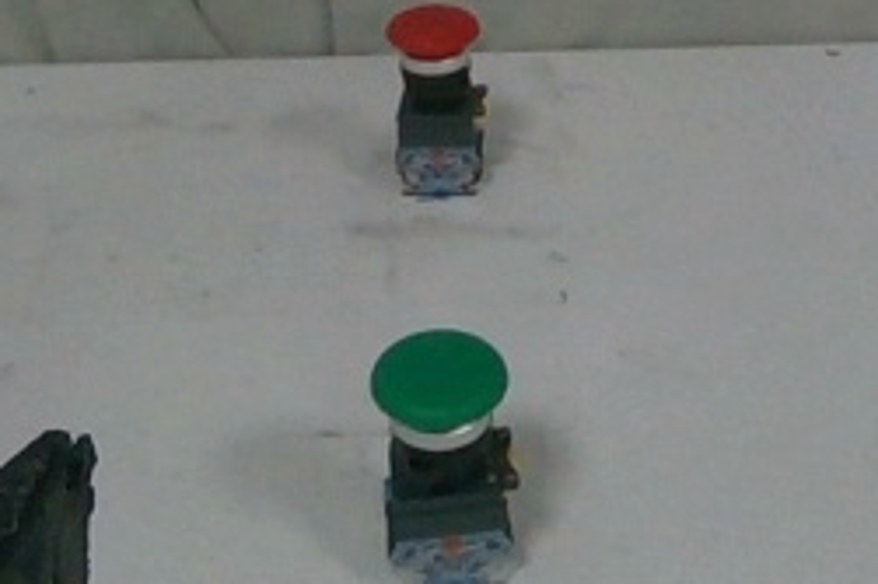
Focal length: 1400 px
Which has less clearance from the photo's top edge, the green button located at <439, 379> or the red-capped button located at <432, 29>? The red-capped button
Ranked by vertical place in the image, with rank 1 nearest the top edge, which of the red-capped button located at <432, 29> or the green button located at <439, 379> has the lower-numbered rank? The red-capped button
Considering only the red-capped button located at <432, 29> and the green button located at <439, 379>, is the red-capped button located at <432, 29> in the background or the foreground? The background
